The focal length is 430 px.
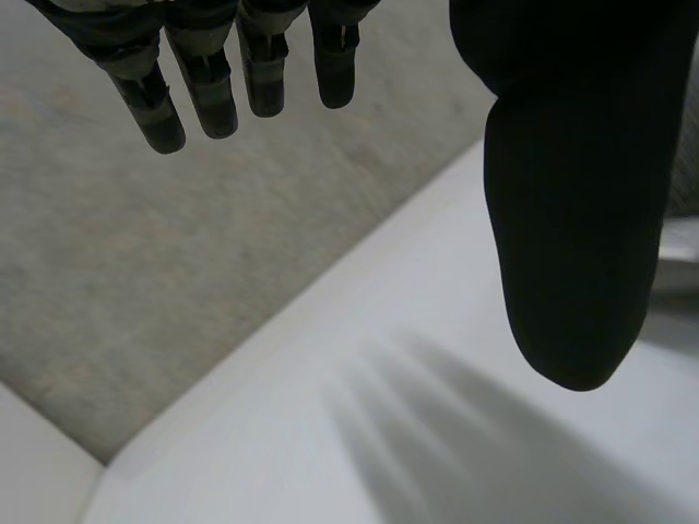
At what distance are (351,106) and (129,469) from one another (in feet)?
1.93

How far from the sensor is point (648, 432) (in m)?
0.17

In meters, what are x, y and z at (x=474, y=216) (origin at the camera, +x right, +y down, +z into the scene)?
(0.137, -0.054, 0.472)

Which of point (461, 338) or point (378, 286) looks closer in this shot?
point (461, 338)

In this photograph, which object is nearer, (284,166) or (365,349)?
(365,349)

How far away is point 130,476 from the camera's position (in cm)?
51.2

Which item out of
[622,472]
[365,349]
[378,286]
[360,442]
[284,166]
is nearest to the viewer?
[622,472]

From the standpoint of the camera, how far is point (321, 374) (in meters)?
0.40

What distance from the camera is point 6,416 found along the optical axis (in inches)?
21.23

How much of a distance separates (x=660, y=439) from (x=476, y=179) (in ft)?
1.47

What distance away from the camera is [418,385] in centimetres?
29.0

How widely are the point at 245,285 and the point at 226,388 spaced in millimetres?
168

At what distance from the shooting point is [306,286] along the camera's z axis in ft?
2.23

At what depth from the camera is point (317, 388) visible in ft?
1.25

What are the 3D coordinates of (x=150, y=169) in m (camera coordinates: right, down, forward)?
(-0.280, -0.134, 0.596)

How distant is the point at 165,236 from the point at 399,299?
37.3cm

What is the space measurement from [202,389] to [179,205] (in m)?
0.26

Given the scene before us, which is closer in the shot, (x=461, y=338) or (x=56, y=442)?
(x=461, y=338)

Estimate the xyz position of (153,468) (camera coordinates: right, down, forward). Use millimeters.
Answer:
(-223, 230, 481)

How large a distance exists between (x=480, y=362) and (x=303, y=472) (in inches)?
5.59

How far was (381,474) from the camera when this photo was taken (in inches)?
9.64

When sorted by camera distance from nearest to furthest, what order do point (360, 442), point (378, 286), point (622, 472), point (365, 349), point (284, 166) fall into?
1. point (622, 472)
2. point (360, 442)
3. point (365, 349)
4. point (378, 286)
5. point (284, 166)

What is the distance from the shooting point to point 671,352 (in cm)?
19.2
